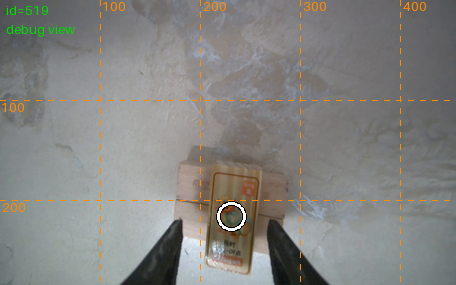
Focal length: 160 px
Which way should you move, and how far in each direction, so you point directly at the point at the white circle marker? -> Right 0.5 cm; up 0.6 cm.
